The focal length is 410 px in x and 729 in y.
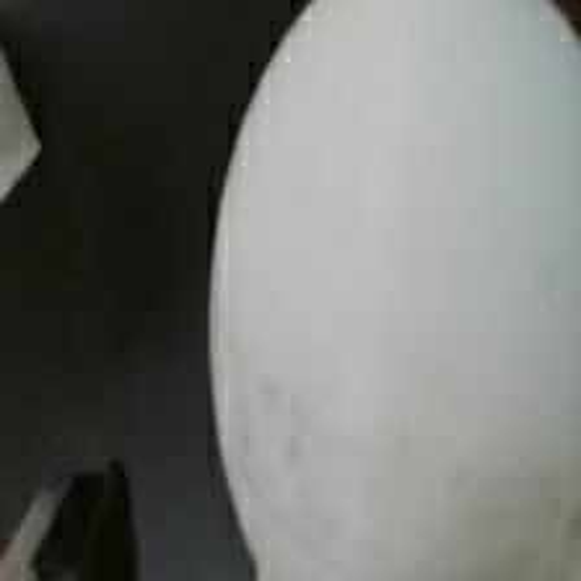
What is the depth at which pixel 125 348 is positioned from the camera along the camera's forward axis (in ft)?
0.336

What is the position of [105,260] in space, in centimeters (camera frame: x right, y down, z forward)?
(-4.6, -0.3, 10.0)

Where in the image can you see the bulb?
(390, 286)

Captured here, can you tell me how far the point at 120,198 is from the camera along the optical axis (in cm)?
9.8

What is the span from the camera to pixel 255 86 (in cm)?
9.4

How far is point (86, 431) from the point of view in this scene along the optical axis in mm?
105

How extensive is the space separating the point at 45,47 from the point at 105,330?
39mm

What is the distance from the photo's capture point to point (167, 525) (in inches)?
4.23

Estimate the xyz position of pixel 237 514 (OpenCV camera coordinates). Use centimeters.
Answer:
(-1.5, 3.3, 10.6)

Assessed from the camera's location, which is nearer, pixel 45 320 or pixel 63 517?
pixel 63 517

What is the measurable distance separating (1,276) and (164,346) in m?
0.041

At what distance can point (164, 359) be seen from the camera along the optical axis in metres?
0.102

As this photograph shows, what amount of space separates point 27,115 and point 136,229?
0.028 m

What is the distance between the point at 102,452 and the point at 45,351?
2.0 cm

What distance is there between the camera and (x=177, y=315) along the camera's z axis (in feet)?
0.331

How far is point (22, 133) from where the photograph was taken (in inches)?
3.58
